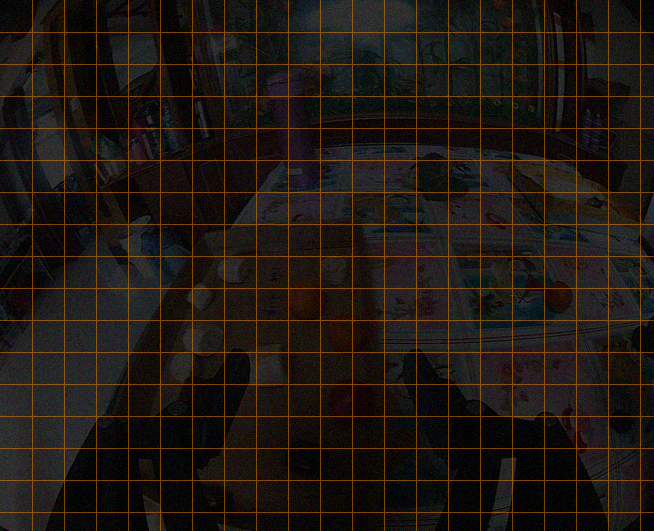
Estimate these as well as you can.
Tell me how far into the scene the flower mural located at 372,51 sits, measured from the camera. It's roughly 98.0 cm from the lens.
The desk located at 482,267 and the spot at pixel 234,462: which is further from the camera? It would be the desk located at 482,267.
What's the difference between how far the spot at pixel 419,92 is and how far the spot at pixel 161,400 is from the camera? I'd say 88.7 cm.
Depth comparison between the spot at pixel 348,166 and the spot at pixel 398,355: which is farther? The spot at pixel 348,166 is more distant.
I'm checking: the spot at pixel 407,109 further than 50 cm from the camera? yes
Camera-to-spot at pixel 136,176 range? I'd say 126.3 cm.
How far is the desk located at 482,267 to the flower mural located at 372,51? ~125.5 cm
